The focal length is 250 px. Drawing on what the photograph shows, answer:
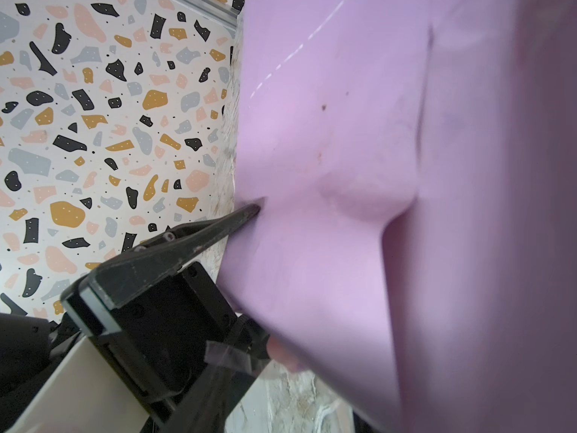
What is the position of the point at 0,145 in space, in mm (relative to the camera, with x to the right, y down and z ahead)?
(-595, -137, 526)

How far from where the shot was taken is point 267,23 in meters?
0.108

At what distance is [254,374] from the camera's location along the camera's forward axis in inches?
5.00

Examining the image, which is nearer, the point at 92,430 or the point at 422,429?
the point at 422,429

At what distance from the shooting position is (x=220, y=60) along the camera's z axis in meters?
0.689

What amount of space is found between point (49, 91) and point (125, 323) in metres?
0.678

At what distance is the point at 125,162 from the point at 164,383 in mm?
631

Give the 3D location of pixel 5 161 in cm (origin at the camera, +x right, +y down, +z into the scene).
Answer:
(-59.2, -10.7, 53.1)

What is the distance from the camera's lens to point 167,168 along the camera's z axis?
66.2 cm

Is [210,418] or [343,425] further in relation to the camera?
[343,425]

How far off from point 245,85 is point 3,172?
0.699 m

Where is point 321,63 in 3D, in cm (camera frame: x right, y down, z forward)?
(1.0, -4.4, 7.7)

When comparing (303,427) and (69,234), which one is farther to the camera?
(69,234)

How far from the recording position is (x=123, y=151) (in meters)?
0.616

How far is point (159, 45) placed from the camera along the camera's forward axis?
624mm

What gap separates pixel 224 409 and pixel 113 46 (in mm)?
762

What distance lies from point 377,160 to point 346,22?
0.129 ft

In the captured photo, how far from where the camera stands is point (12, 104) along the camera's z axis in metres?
0.526

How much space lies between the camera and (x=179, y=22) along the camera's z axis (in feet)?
2.089

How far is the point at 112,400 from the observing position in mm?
121

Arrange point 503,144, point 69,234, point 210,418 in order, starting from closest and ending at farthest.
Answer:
point 503,144 → point 210,418 → point 69,234

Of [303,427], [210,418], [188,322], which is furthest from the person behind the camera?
[303,427]

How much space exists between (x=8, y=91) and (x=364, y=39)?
777 millimetres
